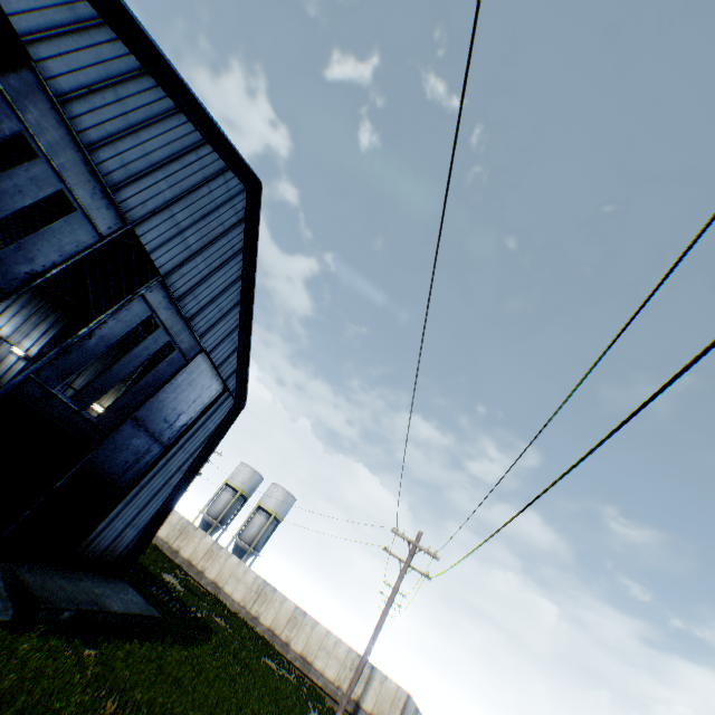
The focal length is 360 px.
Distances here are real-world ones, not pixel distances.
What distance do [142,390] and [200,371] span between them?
3.25 metres

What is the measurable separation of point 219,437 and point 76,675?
41.4 ft

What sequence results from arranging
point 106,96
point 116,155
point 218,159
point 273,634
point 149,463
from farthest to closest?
point 273,634, point 149,463, point 218,159, point 116,155, point 106,96

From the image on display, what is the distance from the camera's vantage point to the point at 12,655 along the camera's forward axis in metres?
9.32

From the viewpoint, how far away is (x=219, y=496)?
47.4 m

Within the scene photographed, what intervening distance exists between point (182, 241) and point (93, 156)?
417cm

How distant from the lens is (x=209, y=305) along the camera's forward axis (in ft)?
57.6

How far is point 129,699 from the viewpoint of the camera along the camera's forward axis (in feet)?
36.8

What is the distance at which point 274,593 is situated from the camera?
115 feet

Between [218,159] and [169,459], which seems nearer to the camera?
[218,159]

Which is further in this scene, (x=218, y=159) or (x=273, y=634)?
(x=273, y=634)

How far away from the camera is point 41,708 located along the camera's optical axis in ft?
27.9

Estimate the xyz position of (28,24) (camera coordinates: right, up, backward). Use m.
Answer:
(-8.15, 8.26, -8.86)

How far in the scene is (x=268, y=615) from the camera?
34.1 metres

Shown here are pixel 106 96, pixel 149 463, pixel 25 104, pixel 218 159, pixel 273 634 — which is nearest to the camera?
pixel 25 104

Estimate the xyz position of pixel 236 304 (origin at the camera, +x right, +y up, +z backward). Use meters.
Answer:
(-6.49, 2.84, -19.14)

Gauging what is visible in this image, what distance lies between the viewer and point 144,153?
1231cm

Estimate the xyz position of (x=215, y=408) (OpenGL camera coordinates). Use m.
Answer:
(-8.38, -2.99, -21.03)

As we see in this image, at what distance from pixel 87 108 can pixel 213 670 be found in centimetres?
2398

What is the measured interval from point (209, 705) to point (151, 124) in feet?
72.5

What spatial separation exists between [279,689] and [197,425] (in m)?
17.2

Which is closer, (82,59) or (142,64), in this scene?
(82,59)

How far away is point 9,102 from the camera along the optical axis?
8.99m
